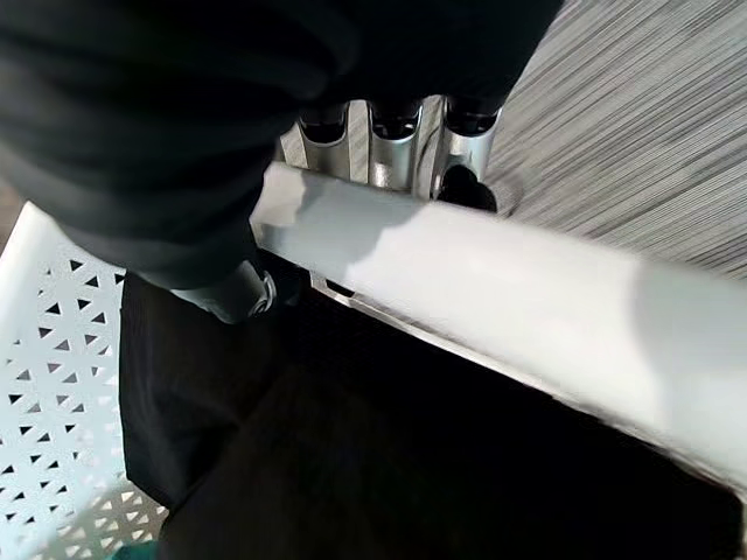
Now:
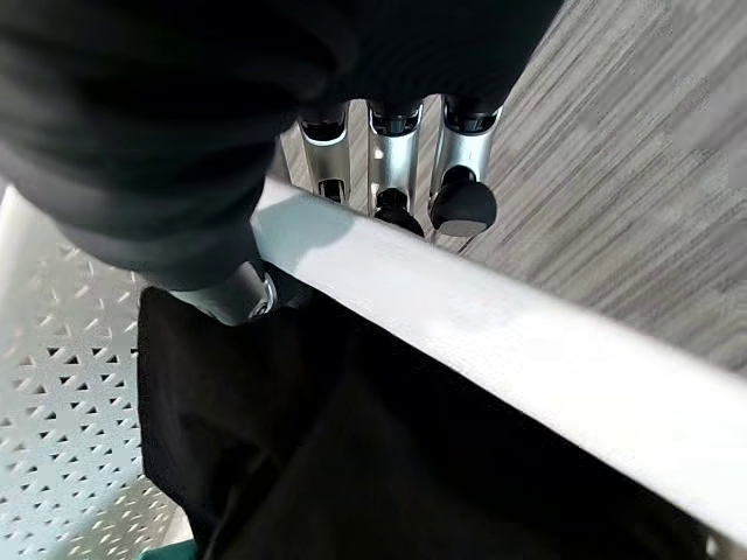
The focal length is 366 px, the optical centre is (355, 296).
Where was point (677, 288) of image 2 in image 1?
[685, 97]
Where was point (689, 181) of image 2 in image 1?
out of view
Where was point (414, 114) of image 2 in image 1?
on the gripper
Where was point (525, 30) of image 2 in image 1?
on the gripper
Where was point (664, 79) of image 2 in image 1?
out of view
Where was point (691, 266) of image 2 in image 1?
[705, 74]
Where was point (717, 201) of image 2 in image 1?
out of view
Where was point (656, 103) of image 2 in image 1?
out of view
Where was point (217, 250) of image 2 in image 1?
on the gripper
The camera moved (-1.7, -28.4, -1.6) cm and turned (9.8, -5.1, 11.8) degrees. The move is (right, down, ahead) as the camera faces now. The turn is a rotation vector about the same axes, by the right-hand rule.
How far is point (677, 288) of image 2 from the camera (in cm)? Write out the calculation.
Same point in image 1: (685, 97)
Lens distortion: small
Without the rotation = (685, 97) rotated by (-9.8, 5.1, -11.8) degrees = (672, 96)
Disparity in y = 96 − 288 = -192 px
Pixels from centre = 96 − 296 = -200 px
Depth = (focal length × move down − pixels from centre × move ahead) ÷ disparity = (366 × (-28.4) − (-200) × (-1.6)) ÷ (-192) = (-10394.4 − 320) ÷ (-192) = -10714.4 ÷ (-192) = 55.8 cm
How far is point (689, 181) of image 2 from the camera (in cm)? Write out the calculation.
Same point in image 1: out of view, so can't triangulate
Depth ≈ 54.9 cm
